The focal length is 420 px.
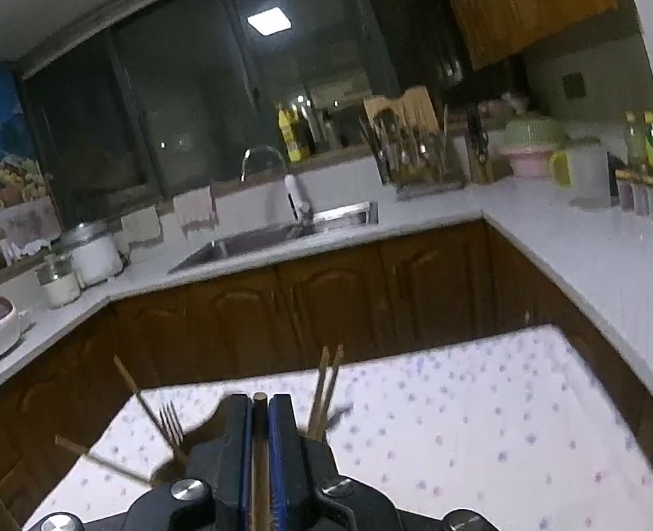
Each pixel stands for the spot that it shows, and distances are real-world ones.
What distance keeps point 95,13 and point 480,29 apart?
1.955m

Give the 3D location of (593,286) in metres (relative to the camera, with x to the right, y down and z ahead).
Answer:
(0.443, 0.025, 0.588)

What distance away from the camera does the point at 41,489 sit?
3.048 ft

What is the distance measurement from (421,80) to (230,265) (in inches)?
48.01

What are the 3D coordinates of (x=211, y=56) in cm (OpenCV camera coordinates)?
(-53.6, -106.8, 188.8)

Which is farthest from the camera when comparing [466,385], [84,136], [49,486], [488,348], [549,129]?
[84,136]

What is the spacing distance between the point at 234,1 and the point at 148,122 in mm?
799

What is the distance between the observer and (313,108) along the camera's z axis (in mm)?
1863

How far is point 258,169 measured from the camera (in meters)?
1.875

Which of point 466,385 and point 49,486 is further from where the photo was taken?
point 49,486

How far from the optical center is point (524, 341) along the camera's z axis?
23.55 inches

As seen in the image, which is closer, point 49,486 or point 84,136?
point 49,486

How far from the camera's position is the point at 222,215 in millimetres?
1925

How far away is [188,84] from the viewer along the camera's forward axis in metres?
1.939

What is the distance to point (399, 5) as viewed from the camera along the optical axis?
67.58 inches

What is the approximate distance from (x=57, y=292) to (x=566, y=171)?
188.9 centimetres

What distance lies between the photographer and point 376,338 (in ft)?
4.679
